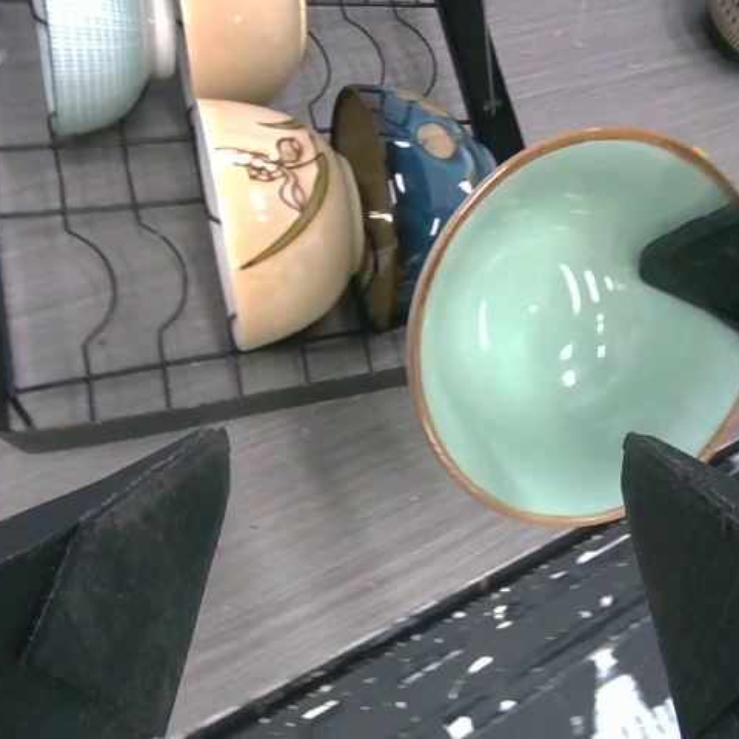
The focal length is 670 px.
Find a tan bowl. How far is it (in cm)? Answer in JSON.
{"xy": [282, 185], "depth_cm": 27.3}
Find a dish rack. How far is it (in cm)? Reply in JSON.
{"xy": [110, 362], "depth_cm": 34.9}
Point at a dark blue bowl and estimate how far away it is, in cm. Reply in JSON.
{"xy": [417, 160], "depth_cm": 28.4}
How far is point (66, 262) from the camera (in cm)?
35.5
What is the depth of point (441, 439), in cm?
19.0
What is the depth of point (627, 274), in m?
0.226
